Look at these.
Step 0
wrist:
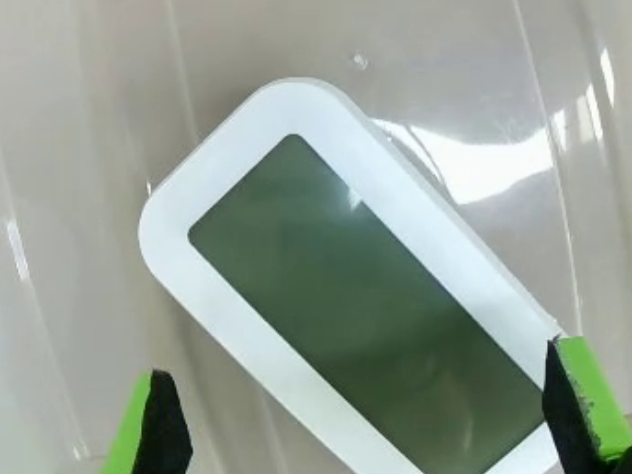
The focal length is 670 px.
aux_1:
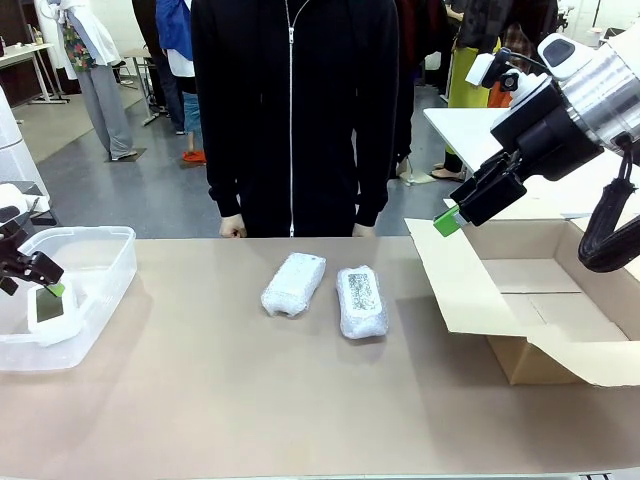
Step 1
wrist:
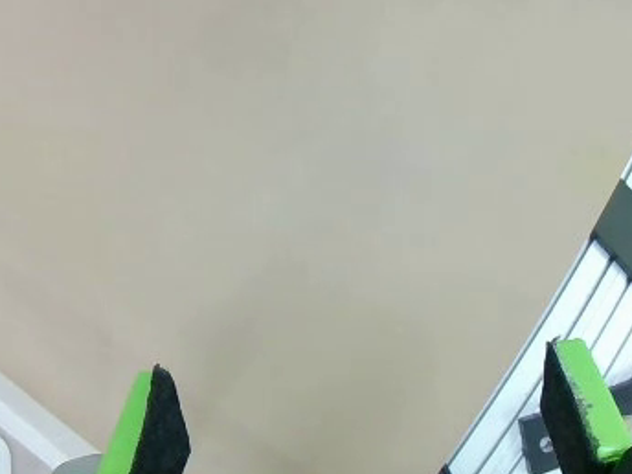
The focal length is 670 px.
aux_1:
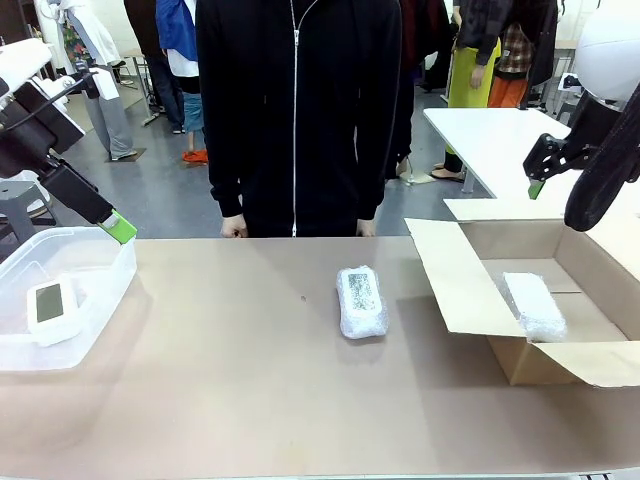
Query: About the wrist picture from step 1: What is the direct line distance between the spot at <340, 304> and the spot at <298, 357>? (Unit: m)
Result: about 0.046 meters
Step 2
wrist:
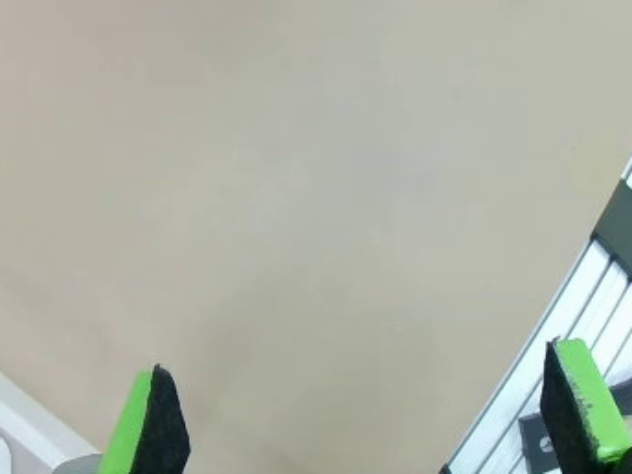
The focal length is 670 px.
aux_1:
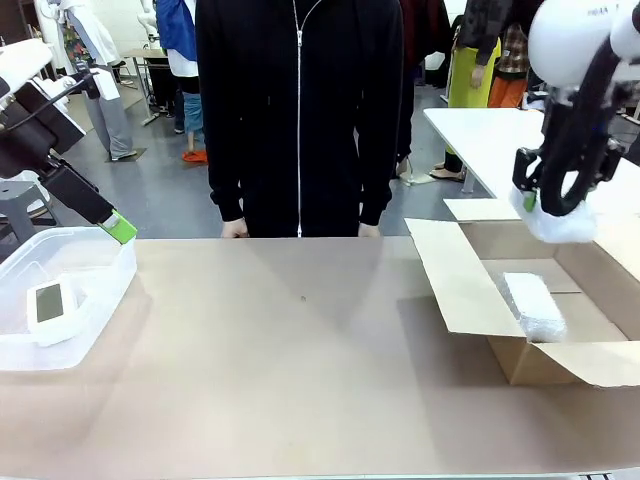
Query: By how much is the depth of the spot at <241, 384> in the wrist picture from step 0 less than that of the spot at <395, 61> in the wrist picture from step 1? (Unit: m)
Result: 0.230 meters
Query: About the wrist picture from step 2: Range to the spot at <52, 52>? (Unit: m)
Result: about 0.441 meters
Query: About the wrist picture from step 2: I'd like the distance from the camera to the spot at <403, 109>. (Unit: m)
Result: about 0.458 meters
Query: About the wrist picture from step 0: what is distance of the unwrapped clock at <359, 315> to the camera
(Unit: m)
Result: about 0.174 meters
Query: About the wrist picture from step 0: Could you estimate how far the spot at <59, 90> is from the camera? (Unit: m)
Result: about 0.201 meters
